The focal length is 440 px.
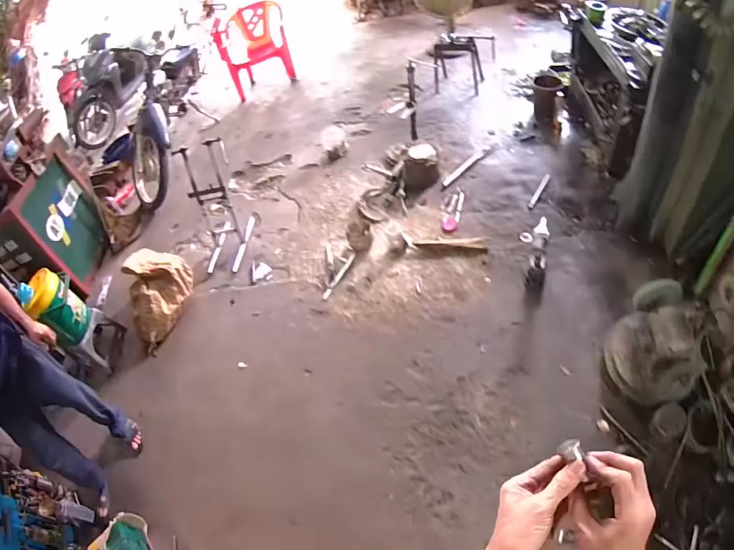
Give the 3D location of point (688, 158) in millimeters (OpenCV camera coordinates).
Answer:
(1083, -450, 1203)

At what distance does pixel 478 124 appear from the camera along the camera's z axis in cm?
232.4

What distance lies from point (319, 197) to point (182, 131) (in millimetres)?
1604

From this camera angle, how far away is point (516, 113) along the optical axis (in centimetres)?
229.5

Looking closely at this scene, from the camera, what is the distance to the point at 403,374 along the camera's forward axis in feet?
5.080

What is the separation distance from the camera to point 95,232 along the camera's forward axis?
8.131 ft

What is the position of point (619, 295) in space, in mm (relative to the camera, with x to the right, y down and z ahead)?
(964, 69, 1498)

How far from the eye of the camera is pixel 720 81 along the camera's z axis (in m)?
0.930

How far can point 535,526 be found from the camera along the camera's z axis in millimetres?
316

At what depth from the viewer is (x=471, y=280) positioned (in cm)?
171.1

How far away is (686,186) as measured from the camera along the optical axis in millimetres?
1284

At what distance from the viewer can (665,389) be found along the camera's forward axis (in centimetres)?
111.6

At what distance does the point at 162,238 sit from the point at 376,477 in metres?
1.911

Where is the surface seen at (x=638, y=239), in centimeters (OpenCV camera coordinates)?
(115.5, -17.8, 164.0)
